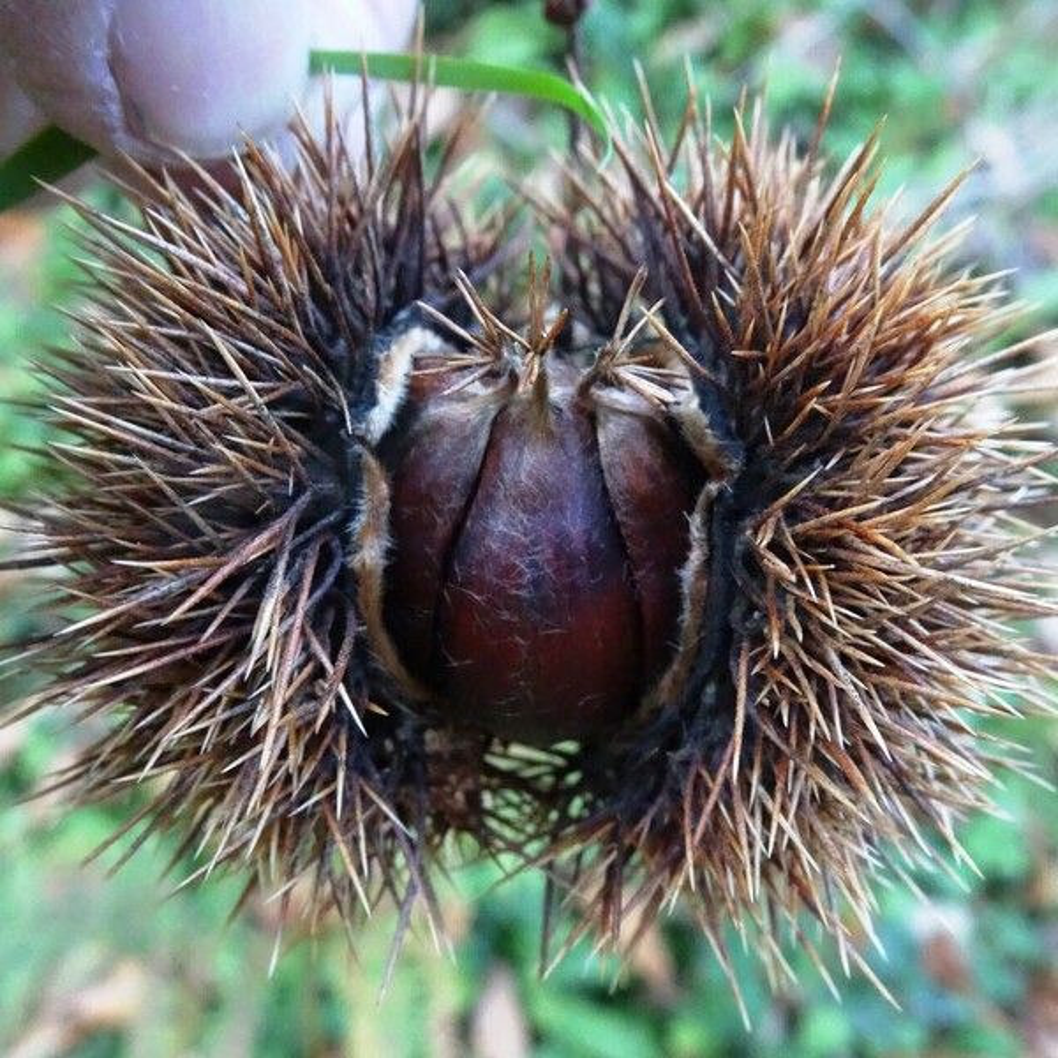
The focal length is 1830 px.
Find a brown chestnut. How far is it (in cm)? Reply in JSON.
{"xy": [535, 542], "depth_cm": 11.6}
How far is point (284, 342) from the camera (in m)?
0.12
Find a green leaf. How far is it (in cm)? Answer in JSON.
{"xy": [466, 80], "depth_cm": 12.3}
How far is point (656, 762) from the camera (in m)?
0.12
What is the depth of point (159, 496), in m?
0.12
